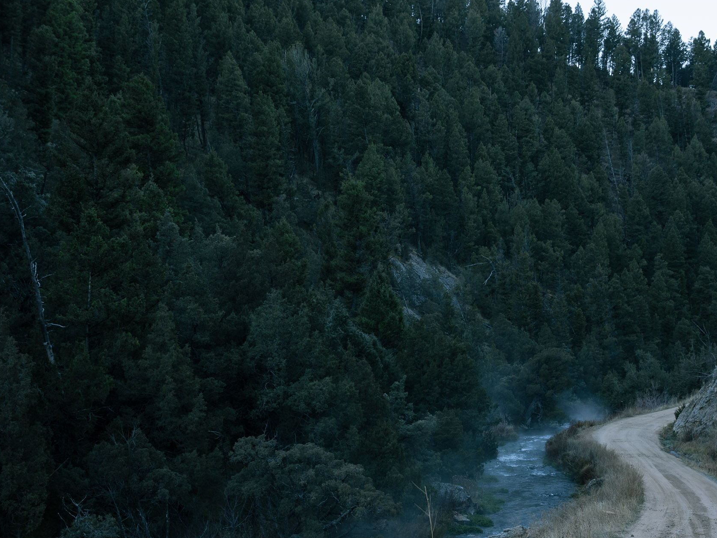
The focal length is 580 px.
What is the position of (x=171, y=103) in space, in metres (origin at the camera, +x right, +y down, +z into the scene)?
(-20.52, -18.14, 66.40)

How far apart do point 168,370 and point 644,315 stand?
217 feet

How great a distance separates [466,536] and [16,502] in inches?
663

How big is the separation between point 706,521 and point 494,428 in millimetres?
36980

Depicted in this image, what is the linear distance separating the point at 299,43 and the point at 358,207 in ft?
133

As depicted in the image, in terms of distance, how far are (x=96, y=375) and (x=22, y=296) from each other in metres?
6.48

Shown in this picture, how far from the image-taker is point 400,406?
96.6 ft

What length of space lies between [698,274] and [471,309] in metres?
38.8

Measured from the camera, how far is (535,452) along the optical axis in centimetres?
4286

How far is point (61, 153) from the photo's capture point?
90.7 feet

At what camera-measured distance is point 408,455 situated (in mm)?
26661

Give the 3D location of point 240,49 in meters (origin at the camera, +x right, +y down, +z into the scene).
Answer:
(-14.01, -26.20, 72.05)

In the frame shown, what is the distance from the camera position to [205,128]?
218ft

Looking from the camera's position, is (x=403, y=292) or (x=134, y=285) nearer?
(x=134, y=285)

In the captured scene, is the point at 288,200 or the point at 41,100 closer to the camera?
the point at 41,100

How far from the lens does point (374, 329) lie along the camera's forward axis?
115 ft

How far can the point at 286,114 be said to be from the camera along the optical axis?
6722cm

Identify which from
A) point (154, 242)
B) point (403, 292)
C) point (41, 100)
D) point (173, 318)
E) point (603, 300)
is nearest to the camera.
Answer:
point (173, 318)

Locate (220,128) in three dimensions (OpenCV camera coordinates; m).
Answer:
(-14.92, -15.19, 64.90)

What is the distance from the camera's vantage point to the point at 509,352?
6072 cm

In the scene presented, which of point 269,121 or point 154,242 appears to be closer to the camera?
point 154,242

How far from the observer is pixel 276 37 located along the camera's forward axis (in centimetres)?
8118

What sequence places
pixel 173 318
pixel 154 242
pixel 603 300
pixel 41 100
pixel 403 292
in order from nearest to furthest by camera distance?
1. pixel 173 318
2. pixel 154 242
3. pixel 41 100
4. pixel 403 292
5. pixel 603 300
